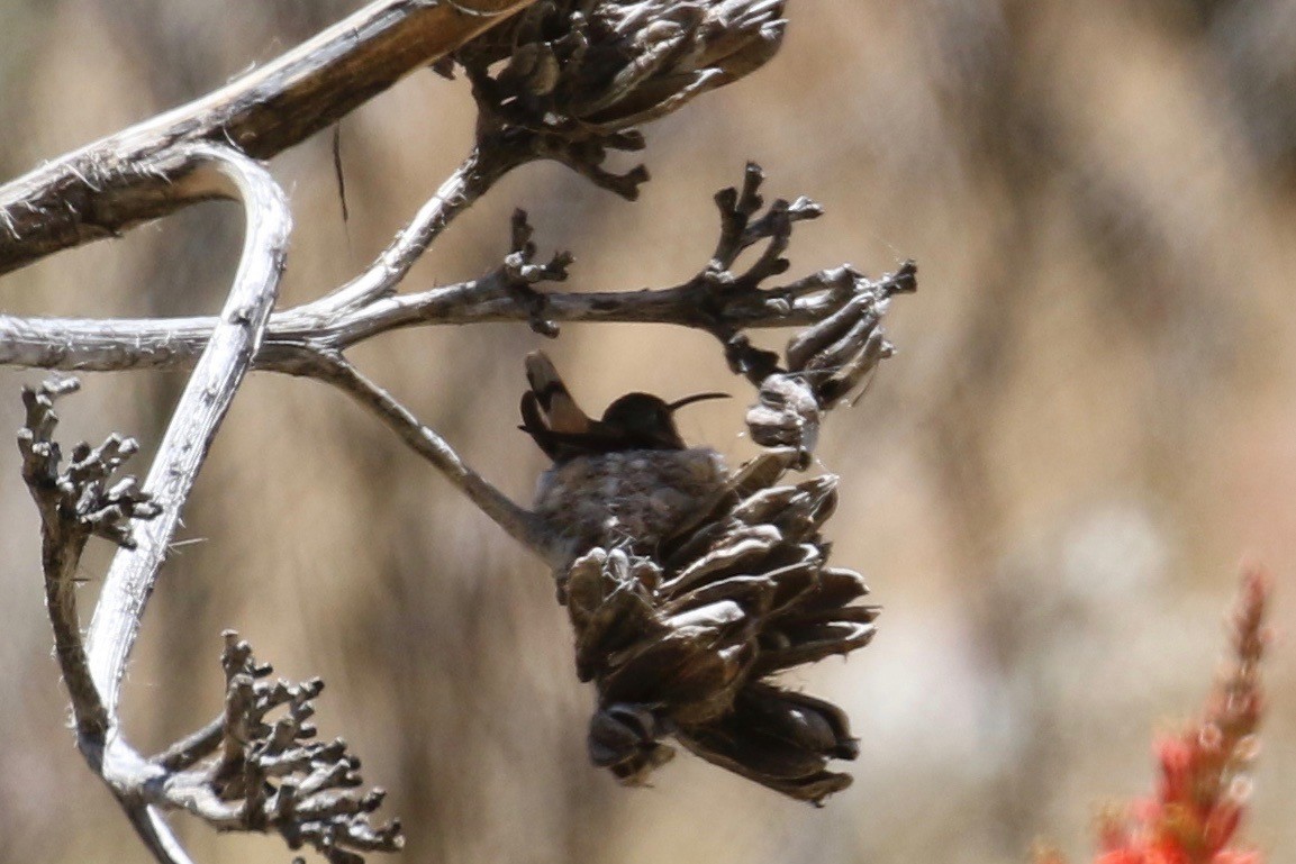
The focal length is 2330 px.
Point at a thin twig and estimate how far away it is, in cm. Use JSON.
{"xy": [434, 452], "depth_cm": 54.8}
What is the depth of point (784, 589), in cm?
51.9
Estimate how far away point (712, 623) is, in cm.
50.5
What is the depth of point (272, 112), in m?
0.543
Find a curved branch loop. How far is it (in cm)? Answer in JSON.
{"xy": [196, 412], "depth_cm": 48.6}
